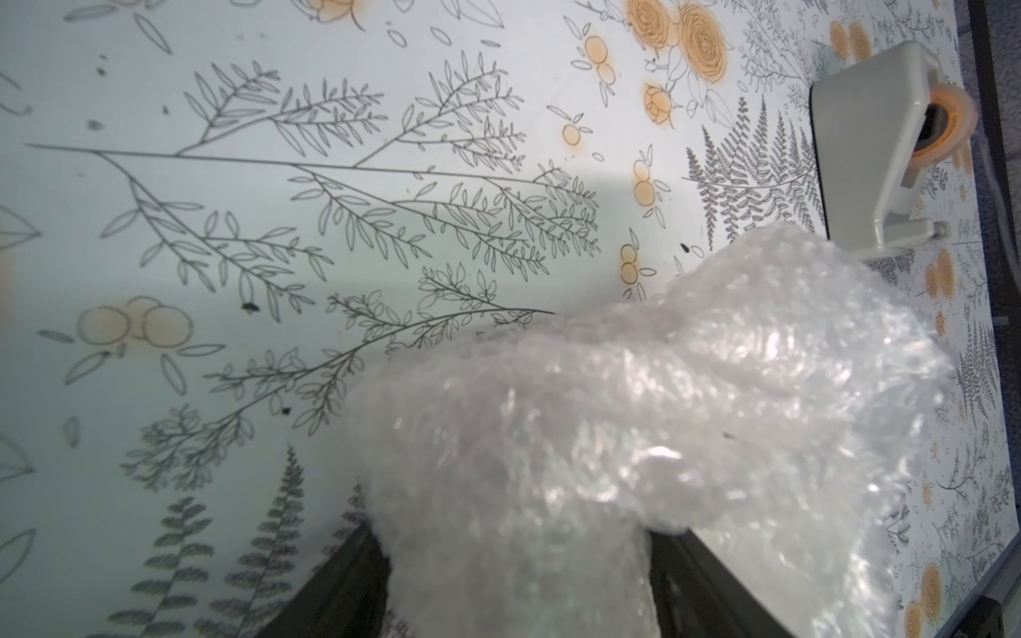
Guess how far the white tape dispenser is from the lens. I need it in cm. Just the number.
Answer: 21.1
